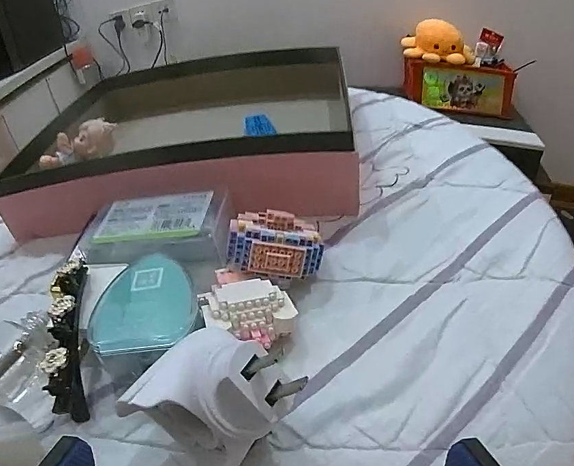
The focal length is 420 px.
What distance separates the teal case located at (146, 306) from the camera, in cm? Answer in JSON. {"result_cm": 18.8}
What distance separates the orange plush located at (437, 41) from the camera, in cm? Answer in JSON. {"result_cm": 105.3}
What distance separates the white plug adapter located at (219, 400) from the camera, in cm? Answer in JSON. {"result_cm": 12.8}
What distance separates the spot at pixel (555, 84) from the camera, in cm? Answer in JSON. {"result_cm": 122.2}
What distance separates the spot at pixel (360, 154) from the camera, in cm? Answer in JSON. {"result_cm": 33.6}
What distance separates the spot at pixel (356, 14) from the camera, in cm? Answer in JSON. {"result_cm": 122.4}
